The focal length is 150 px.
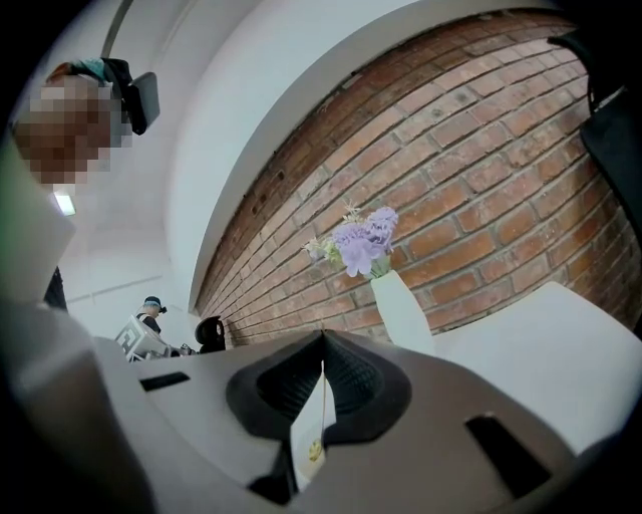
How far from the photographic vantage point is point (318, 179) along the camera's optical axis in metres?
0.409

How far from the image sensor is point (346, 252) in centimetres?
21.5

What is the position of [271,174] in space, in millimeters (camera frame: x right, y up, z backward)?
(-190, 307, -507)

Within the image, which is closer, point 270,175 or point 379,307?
point 379,307

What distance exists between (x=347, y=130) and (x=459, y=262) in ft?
1.392

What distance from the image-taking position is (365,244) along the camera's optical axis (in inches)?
8.00

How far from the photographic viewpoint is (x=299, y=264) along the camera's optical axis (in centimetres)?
50.4

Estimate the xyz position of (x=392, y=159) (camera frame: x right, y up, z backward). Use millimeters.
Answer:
(161, 225, -296)

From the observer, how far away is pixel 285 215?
50.2 centimetres

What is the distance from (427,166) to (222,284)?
1.235m

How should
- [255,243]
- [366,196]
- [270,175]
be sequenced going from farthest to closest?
[255,243], [270,175], [366,196]

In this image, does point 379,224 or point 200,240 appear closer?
point 379,224

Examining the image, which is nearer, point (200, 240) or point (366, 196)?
point (366, 196)

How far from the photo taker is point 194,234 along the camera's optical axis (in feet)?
2.363

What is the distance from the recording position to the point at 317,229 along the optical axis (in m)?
0.441

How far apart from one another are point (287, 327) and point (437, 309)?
557mm

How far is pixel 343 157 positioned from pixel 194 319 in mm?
2739

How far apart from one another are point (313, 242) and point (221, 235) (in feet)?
2.235

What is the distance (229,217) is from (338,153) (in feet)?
1.800

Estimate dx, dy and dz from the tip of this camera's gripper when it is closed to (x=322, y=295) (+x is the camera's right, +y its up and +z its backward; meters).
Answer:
(0.007, -0.071, -0.366)

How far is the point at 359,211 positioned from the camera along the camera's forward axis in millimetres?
364

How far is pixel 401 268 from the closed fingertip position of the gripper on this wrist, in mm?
296

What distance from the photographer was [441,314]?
0.948ft

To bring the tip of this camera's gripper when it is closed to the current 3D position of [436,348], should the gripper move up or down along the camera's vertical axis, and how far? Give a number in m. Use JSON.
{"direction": "down", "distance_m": 0.152}

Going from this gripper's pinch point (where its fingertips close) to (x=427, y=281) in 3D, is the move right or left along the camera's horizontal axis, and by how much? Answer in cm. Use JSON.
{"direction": "right", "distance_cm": 24.5}

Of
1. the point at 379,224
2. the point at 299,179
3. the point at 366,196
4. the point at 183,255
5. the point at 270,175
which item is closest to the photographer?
the point at 379,224

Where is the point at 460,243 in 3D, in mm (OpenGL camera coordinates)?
(289, 28, -252)
